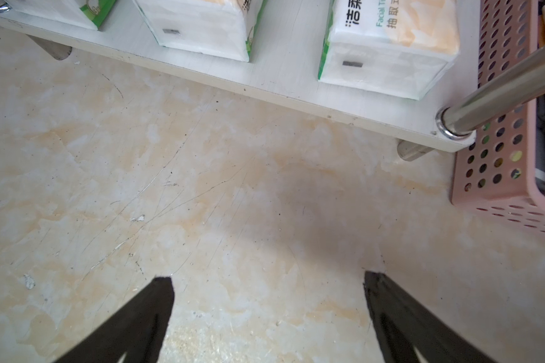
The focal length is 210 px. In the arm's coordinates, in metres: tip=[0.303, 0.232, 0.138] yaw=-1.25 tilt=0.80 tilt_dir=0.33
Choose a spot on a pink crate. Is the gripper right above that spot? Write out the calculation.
Pink crate: pixel (495, 189)
Spot straight below the gripper: (269, 270)
Offset right in the image ≈ 0.197 m
Offset up in the image ≈ 0.065 m
Image right, in the arm's axes = (cos(yaw), sin(yaw)) = (cos(-1.25), sin(-1.25)) = (0.315, -0.949)
Image up, in the arm's axes = (-sin(yaw), cos(yaw)) = (0.949, 0.315)
Move = offset right · image right + offset up · image up = 0.197 · (0.315, -0.949) + 0.065 · (0.949, 0.315) = (0.124, -0.166) m
New position = tip + move = (0.303, 0.232) + (0.124, -0.166) = (0.427, 0.066) m
Distance to move = √(0.124² + (-0.166)²) = 0.207 m
Lined up (within 0.02 m)? 0.207 ≥ 0.02, so no
